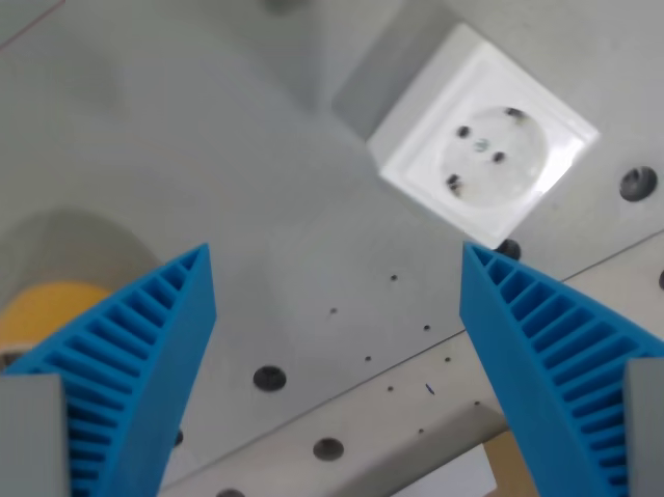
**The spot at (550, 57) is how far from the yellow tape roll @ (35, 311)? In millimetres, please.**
257 millimetres

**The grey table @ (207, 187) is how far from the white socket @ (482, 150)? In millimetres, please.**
126 millimetres

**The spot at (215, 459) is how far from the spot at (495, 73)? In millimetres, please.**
266 millimetres

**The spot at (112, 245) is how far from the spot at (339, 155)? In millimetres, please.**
118 millimetres

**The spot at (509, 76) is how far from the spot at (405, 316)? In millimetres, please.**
144 millimetres

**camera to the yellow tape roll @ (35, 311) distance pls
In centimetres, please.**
29.1 centimetres

